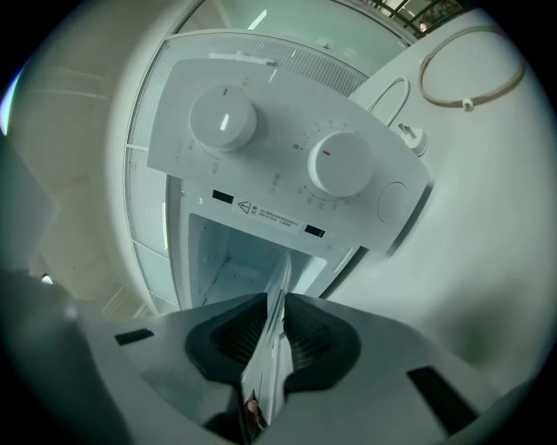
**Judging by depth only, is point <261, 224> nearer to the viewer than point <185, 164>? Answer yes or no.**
No

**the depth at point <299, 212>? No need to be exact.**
About 4 inches

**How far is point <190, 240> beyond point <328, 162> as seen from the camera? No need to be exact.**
About 3 inches

